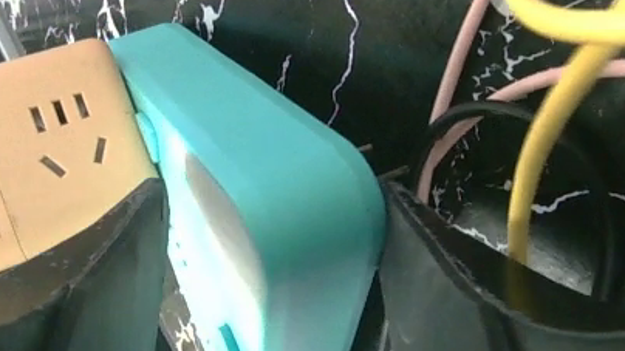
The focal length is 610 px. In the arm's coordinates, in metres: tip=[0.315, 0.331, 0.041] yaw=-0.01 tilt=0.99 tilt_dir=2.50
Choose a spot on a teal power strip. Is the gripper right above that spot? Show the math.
Teal power strip: at (276, 200)
Spot straight below the gripper: (272, 189)
Offset right in the picture ≈ 0.022 m
Offset up in the picture ≈ 0.012 m
Picture right, in the arm's axes = (cos(yaw), sin(yaw)) = (cos(-0.01), sin(-0.01)) = (1.000, -0.010)
Picture up, in the arm's axes = (-sin(yaw), cos(yaw)) = (0.010, 1.000)
Move = offset right × picture right + offset up × picture up = 0.022 × (1.000, -0.010) + 0.012 × (0.010, 1.000) = (0.022, 0.012) m
Target = tip + move = (0.315, 0.331) + (0.022, 0.012) = (0.337, 0.343) m
Length of the move = √(0.022² + 0.012²) = 0.025 m
Lined up (within 0.02 m)? 0.025 ≥ 0.02, so no
